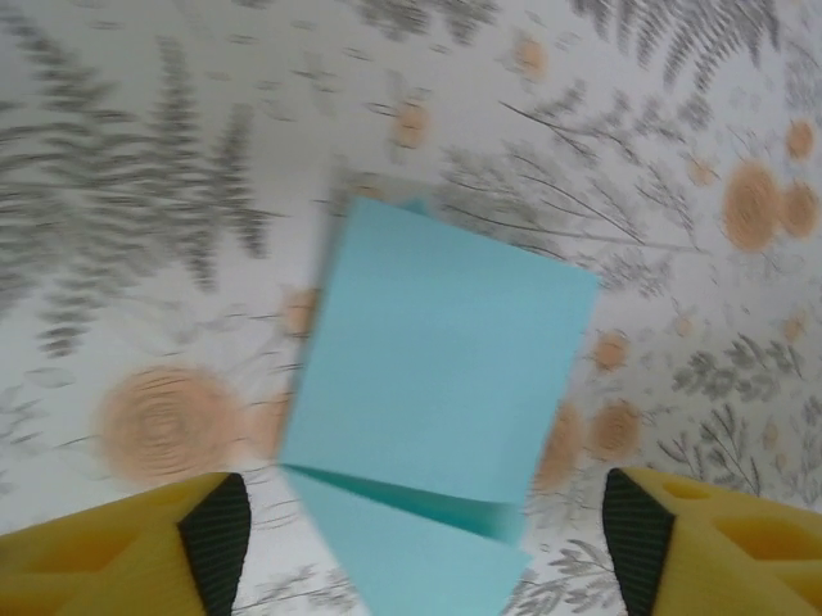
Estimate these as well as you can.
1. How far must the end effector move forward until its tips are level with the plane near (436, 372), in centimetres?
Approximately 8 cm.
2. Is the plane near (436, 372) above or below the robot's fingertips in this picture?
Above.
